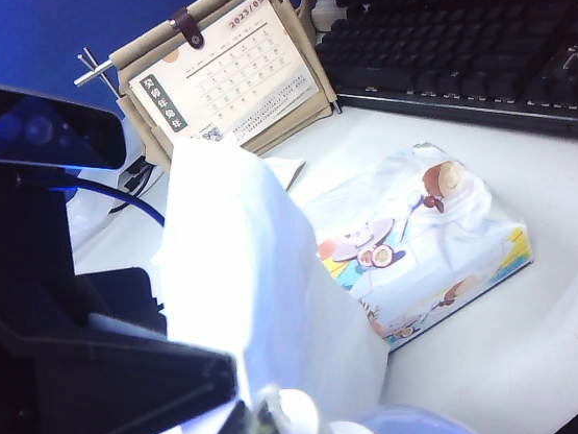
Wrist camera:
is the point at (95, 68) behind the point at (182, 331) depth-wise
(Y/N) Y.
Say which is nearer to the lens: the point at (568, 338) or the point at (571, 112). The point at (568, 338).
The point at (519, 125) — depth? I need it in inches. 13.9 inches.
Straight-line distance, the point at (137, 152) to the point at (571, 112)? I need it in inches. 18.7 inches.
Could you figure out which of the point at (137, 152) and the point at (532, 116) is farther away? The point at (137, 152).
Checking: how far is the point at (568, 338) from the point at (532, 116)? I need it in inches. 6.4 inches.
